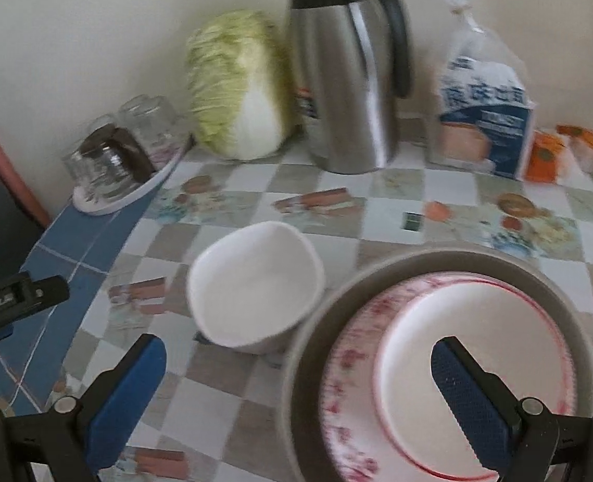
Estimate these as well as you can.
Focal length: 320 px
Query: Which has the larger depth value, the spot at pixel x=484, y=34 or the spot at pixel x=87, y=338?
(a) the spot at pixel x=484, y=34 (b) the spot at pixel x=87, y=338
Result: (b) the spot at pixel x=87, y=338
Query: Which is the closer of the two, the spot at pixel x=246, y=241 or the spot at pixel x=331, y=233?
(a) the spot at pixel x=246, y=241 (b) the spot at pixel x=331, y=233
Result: (a) the spot at pixel x=246, y=241
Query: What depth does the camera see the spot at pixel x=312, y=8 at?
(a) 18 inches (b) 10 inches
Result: (b) 10 inches
